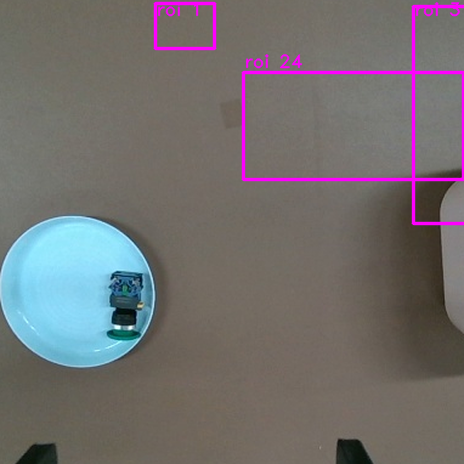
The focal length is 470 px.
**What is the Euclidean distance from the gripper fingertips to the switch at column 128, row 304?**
About 0.396 meters from the switch at column 128, row 304.

